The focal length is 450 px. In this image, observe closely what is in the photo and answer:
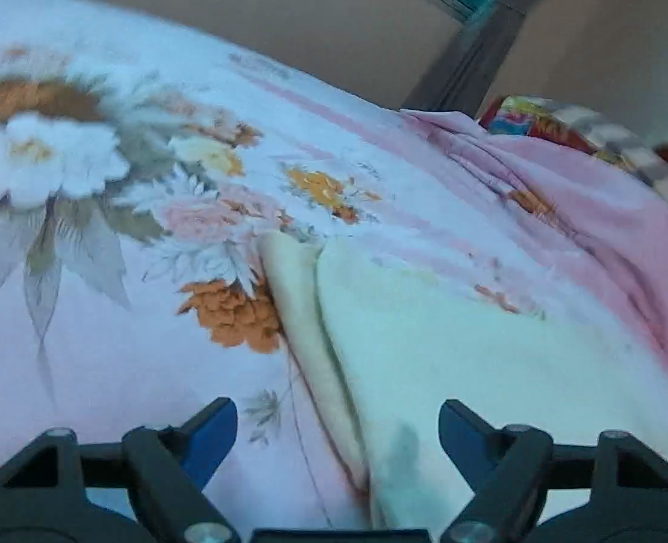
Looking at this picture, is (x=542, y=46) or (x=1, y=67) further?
(x=542, y=46)

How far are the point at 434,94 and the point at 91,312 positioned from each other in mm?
1619

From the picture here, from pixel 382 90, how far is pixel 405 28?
26.2cm

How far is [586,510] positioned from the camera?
0.186 ft

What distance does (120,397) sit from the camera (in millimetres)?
141

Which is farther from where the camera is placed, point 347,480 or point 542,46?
point 542,46

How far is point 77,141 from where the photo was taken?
0.833 feet

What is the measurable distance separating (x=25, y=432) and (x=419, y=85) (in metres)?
1.737

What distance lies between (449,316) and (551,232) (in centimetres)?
45.5

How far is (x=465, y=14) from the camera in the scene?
146.5 centimetres

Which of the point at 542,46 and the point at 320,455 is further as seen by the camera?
the point at 542,46

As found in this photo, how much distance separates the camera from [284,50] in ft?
4.588

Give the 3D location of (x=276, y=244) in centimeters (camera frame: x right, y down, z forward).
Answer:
(-3.4, -1.6, 26.3)

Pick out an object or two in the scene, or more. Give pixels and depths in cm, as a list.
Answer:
- flowered bedspread [52, 229]: 18.5 cm
- cream garment [474, 349]: 29.5 cm

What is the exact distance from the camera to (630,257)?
618mm

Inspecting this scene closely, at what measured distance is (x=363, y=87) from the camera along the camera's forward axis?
1557 millimetres

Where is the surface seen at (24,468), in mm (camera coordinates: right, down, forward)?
(-66, 40, 70)

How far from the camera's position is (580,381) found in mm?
342
